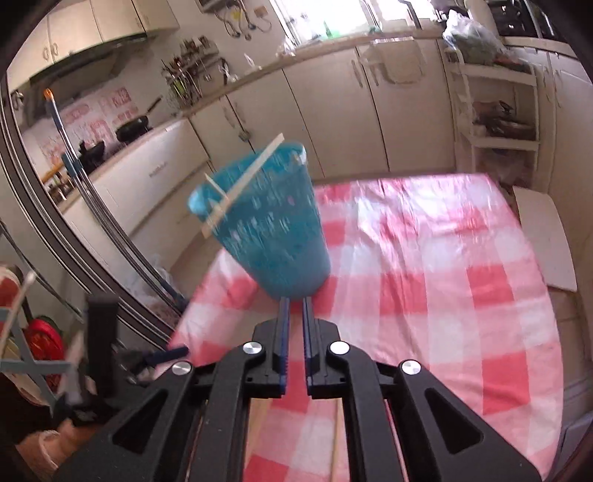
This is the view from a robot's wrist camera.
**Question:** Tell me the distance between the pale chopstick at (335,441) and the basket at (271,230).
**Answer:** About 20.0 centimeters apart.

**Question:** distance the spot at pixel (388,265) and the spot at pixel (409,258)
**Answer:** About 2.9 centimeters, straight-line.

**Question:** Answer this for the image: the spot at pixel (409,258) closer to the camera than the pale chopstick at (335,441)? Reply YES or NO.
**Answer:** NO

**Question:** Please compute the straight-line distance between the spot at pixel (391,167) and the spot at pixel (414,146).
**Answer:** roughly 17.6 centimeters

